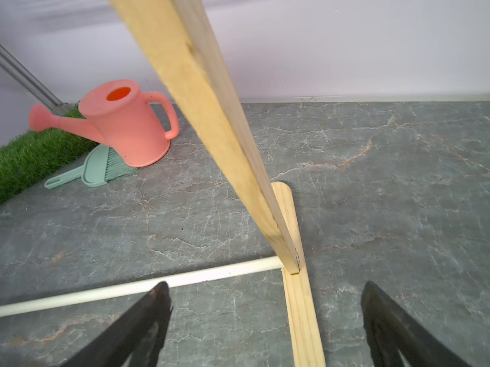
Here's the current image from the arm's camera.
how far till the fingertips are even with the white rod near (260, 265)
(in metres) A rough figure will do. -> 0.12
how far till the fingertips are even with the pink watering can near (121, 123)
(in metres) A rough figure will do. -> 0.27
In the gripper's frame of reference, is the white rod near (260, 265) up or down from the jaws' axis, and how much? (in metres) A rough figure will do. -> down: 0.12
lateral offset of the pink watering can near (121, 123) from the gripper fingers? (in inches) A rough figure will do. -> left: 9
